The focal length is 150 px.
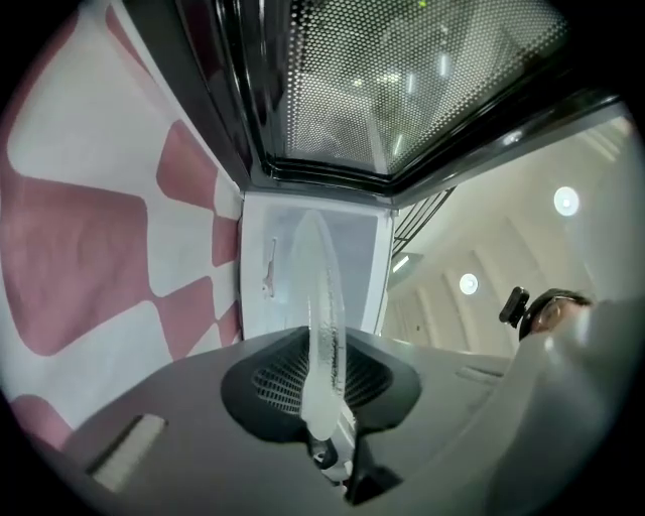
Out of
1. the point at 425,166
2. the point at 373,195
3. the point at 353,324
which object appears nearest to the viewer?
the point at 425,166

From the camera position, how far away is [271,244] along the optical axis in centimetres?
22.1

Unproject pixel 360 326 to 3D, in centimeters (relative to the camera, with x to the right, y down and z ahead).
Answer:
(7.7, 13.0, 26.0)

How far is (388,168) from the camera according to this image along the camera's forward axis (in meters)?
0.150

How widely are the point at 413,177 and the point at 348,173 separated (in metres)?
0.073

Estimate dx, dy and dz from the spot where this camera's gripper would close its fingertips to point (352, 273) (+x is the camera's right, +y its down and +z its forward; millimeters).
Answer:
(50, -22, 146)

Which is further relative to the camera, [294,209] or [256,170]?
[294,209]

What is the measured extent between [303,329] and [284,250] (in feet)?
0.466

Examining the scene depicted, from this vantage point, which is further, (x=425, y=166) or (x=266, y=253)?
(x=266, y=253)

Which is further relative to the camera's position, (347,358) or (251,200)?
(251,200)

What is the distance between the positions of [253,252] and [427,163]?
0.240 metres

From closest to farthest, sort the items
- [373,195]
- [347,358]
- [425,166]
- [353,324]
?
[347,358]
[425,166]
[373,195]
[353,324]

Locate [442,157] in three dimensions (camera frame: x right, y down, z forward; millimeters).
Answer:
(109, -85, 97)

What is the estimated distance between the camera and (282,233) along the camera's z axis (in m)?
0.218

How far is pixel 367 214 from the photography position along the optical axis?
0.760 ft

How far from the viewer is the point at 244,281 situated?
21.9 cm

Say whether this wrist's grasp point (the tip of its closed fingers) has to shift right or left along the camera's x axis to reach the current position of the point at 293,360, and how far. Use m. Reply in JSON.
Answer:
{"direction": "left", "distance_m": 0.024}

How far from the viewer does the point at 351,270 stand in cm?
25.5

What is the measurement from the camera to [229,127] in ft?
0.277

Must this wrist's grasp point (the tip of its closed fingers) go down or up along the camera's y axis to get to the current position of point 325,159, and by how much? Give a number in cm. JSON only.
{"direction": "up", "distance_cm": 15.9}

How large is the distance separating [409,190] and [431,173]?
3.7 cm

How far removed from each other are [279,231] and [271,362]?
179mm

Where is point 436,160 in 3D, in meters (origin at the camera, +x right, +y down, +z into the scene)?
(0.107, -0.086, 0.104)

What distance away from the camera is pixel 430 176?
0.384 feet

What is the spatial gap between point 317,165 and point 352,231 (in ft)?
0.391

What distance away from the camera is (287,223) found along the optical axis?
0.711 feet

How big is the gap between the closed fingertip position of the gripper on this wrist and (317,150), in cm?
16.5
